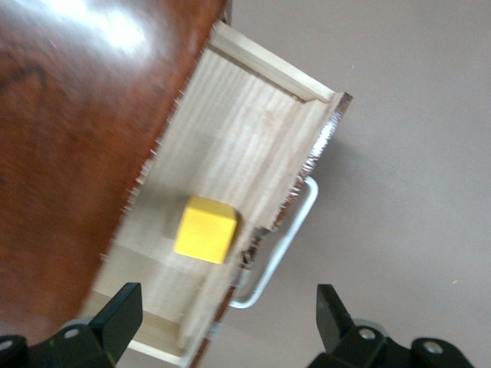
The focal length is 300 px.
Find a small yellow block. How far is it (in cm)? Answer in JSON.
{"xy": [209, 221], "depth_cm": 28.4}
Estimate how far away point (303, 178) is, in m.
0.265
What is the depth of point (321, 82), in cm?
44.0
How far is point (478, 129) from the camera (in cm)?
47.1
